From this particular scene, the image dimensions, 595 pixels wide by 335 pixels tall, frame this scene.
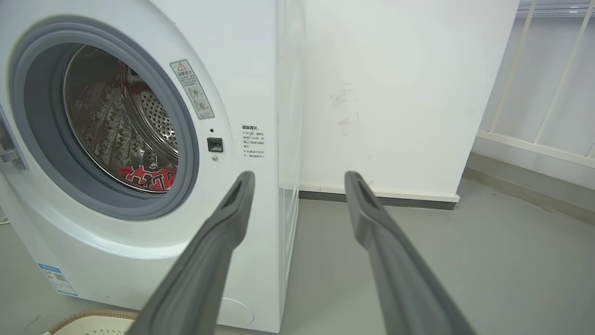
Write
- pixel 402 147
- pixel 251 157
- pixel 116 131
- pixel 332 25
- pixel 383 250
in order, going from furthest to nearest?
pixel 402 147 → pixel 332 25 → pixel 116 131 → pixel 251 157 → pixel 383 250

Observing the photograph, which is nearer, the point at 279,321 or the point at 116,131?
the point at 279,321

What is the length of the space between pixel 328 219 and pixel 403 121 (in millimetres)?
487

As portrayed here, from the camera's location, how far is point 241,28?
267 millimetres

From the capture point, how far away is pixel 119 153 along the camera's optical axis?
623 millimetres

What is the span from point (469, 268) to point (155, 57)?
0.982 m

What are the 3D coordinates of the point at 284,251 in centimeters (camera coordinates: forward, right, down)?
(50.0, -2.6, 18.8)

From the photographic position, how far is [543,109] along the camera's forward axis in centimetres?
115.2

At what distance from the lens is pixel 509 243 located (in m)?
0.817

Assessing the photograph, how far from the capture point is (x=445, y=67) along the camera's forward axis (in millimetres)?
797

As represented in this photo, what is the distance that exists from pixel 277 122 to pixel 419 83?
735mm

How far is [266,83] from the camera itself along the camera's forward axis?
290mm

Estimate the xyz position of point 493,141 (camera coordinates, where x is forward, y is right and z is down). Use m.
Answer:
(1.341, 1.181, -0.138)

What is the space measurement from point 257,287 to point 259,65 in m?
0.415

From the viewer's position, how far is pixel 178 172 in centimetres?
38.5

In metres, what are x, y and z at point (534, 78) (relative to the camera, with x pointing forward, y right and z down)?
(1.135, 1.240, -0.449)

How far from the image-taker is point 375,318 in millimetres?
574

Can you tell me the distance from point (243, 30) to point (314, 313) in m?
0.652

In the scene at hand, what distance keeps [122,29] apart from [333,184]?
2.891 ft

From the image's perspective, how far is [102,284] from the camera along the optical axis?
53.1 centimetres

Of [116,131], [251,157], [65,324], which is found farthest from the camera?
[116,131]

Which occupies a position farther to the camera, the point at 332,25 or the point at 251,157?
the point at 332,25

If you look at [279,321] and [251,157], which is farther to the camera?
[279,321]
